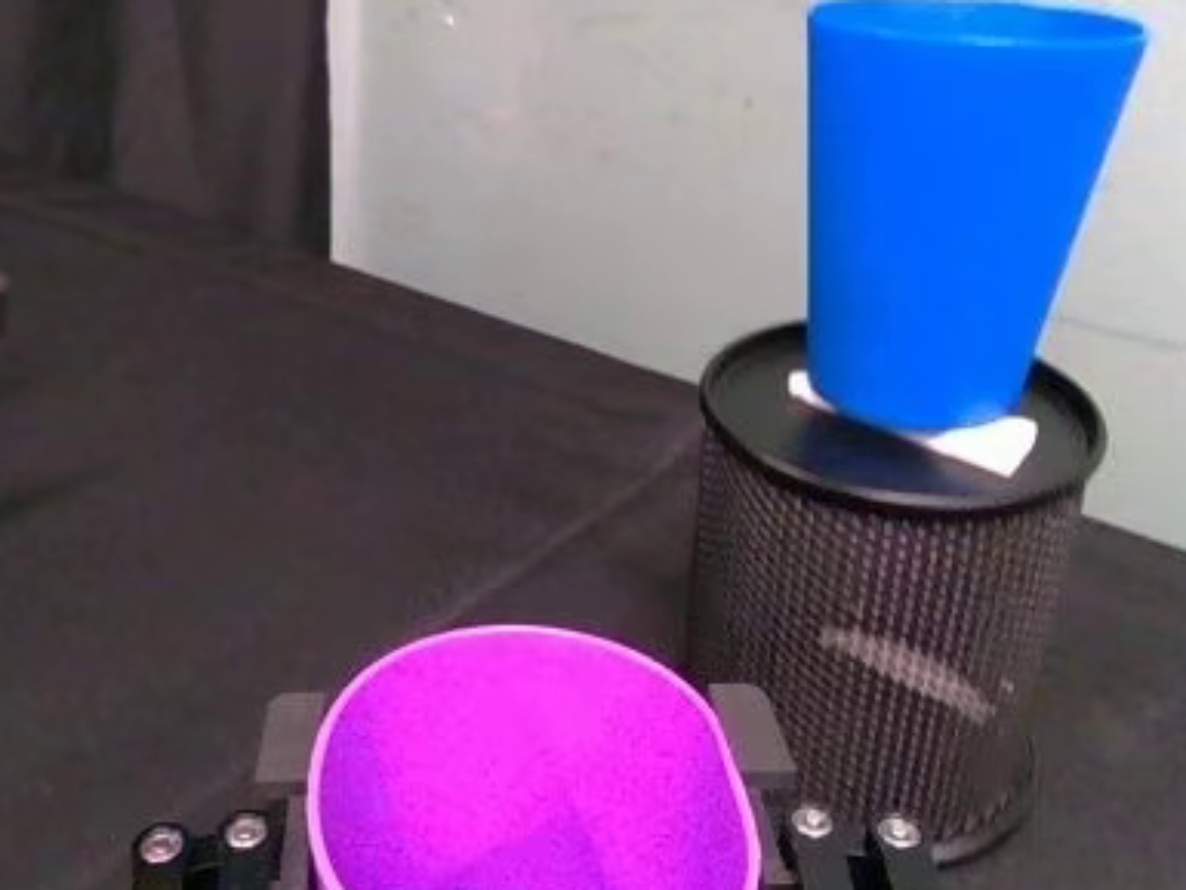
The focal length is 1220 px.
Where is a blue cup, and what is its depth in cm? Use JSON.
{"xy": [965, 112], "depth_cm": 21.6}
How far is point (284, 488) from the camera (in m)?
0.424
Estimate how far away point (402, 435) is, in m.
0.460
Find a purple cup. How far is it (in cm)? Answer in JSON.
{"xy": [528, 811], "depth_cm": 16.7}
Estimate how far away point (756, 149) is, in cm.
77.2
